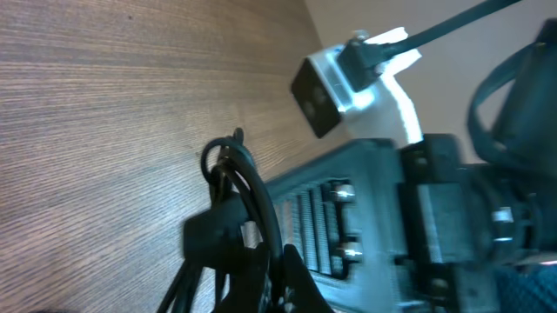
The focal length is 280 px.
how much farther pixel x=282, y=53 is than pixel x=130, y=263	32.7 cm
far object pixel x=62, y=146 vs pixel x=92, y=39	pixel x=92, y=39
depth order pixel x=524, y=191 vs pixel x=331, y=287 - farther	pixel x=524, y=191
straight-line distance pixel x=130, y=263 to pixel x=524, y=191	24.7 cm
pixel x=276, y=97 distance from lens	46.6 cm
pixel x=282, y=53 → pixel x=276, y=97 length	12.2 cm
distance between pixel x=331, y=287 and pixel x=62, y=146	20.2 cm
